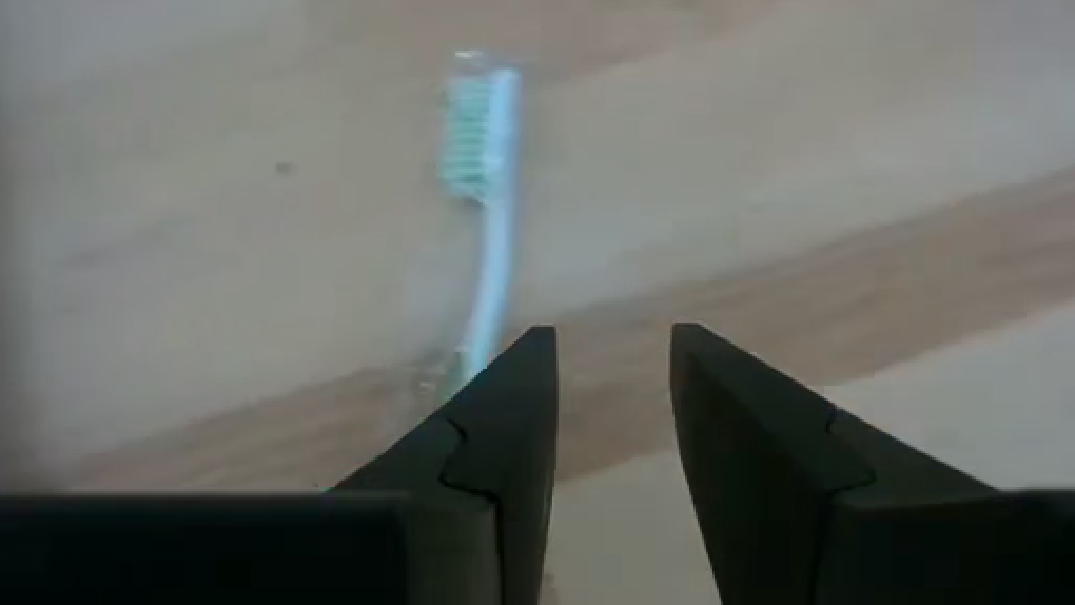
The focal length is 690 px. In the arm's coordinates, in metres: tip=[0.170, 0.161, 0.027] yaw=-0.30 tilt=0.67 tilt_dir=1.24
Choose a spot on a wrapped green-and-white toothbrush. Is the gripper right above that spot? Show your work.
Wrapped green-and-white toothbrush: pixel (485, 192)
Where the gripper would land: (602, 380)
Gap right in the picture ≈ -0.027 m
Gap up in the picture ≈ 0.042 m
Picture right, in the arm's axes = (cos(yaw), sin(yaw)) = (cos(-0.30), sin(-0.30)) = (0.955, -0.296)
Picture up, in the arm's axes = (-sin(yaw), cos(yaw)) = (0.296, 0.955)
Move = gap right · picture right + gap up · picture up = -0.027 · (0.955, -0.296) + 0.042 · (0.296, 0.955) = (-0.013, 0.048) m
Target = tip + move = (0.170, 0.161) + (-0.013, 0.048) = (0.157, 0.209) m
Length of the move = √((-0.013)² + 0.048²) = 0.050 m
Lined up (within 0.02 m)? 0.050 ≥ 0.02, so no
